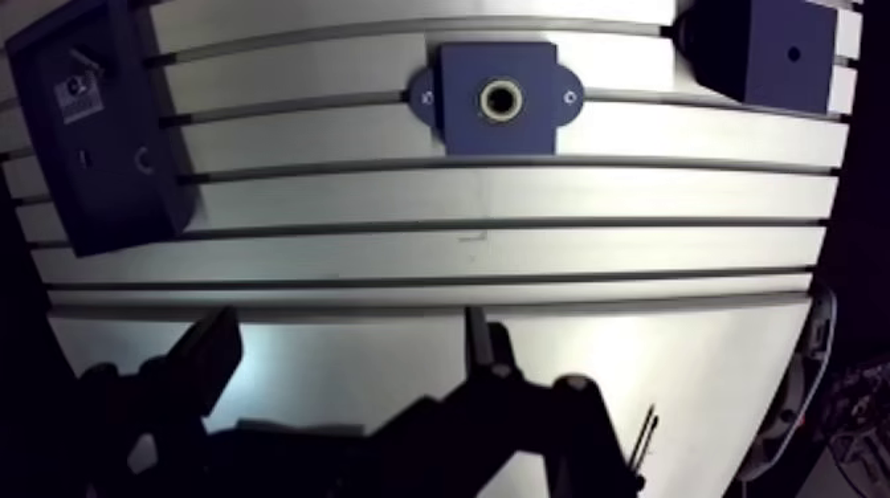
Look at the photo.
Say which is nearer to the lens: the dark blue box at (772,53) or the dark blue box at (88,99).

the dark blue box at (772,53)

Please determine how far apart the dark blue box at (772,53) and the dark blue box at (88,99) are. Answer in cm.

50.1 cm

